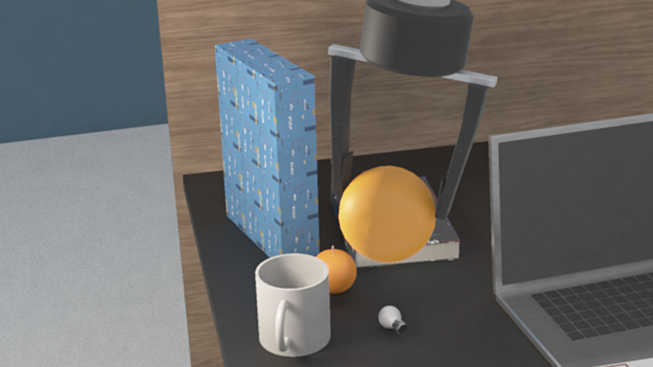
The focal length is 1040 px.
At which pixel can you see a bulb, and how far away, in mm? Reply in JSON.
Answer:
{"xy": [392, 319], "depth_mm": 1289}

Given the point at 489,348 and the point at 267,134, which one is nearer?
the point at 489,348

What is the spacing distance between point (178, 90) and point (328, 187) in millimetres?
319

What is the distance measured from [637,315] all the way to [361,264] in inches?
14.69

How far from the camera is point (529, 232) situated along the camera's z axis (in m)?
1.348

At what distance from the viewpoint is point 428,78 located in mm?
1873

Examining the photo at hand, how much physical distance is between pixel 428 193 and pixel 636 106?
1268 mm

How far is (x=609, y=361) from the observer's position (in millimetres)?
1211

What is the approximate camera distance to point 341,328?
1309 mm

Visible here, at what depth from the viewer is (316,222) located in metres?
1.444

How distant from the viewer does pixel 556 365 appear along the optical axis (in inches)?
47.78

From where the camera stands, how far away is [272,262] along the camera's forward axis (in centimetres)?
128.9

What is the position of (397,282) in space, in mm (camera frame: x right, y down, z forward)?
(95, 134, 1409)

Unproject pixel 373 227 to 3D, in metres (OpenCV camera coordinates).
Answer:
(0.038, 0.035, 0.825)

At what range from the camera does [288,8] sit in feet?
5.784

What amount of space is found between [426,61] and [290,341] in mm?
567

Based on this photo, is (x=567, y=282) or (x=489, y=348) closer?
(x=489, y=348)

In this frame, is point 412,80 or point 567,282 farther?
point 412,80

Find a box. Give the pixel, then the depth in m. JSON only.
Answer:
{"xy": [268, 147], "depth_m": 1.392}

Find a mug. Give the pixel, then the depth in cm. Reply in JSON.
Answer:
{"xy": [295, 309], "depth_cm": 122.9}
